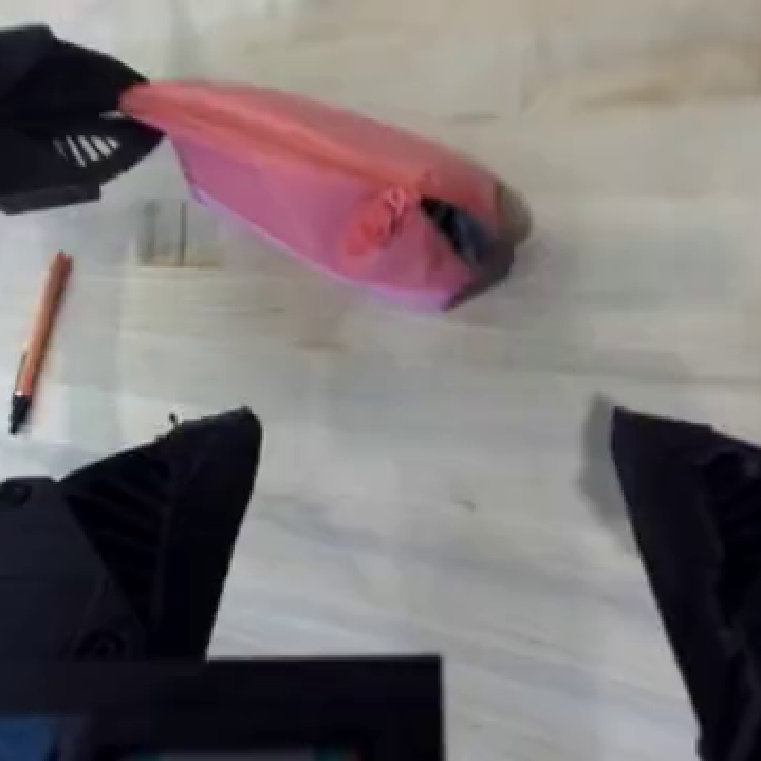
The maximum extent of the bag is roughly 22.7 cm.
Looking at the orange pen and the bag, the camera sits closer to the bag.
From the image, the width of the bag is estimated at 8.1 cm.
